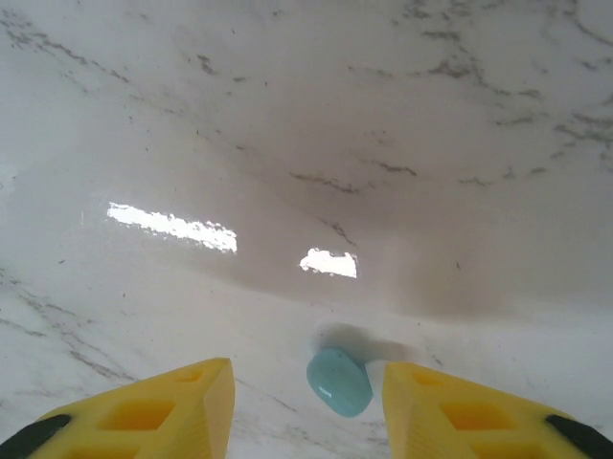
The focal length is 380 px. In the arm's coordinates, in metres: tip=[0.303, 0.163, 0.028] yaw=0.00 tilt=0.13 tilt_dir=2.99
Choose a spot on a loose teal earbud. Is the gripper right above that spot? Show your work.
Loose teal earbud: at (338, 382)
Spot straight below the gripper: (317, 323)
Offset right in the picture ~ 0.007 m
Offset up in the picture ~ -0.014 m
Picture right, in the arm's axes = (cos(yaw), sin(yaw)) = (cos(0.00), sin(0.00)) = (1.000, 0.000)
Picture up, in the arm's axes = (-sin(yaw), cos(yaw)) = (0.000, 1.000)
Move = offset right * picture right + offset up * picture up = 0.007 * (1.000, 0.000) + (-0.014) * (0.000, 1.000) = (0.007, -0.014) m
New position = tip + move = (0.303, 0.163) + (0.007, -0.014) = (0.310, 0.149) m
Distance to move = sqrt(0.007**2 + (-0.014)**2) = 0.016 m
Lined up (within 0.02 m)? 0.016 < 0.02, so yes
